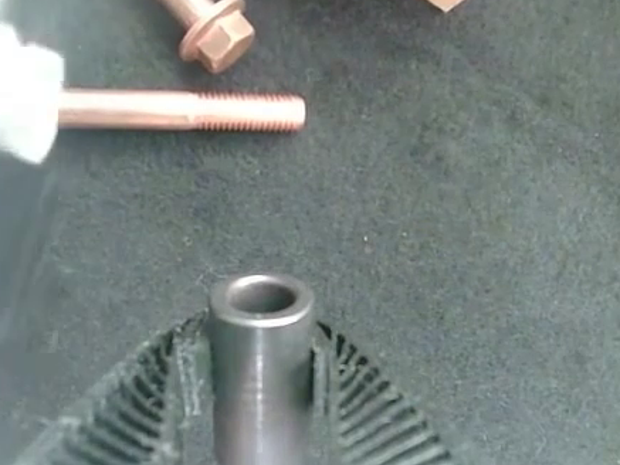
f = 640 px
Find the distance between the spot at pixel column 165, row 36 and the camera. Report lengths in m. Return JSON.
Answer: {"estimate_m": 0.175}
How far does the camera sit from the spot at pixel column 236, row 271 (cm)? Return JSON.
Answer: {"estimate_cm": 18.1}
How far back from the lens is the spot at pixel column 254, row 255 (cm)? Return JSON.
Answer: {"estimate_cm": 18.1}
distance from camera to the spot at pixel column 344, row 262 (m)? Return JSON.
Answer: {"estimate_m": 0.186}
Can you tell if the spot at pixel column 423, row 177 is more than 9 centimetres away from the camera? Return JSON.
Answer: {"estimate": true}
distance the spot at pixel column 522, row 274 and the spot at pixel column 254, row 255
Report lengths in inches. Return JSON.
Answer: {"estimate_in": 3.1}
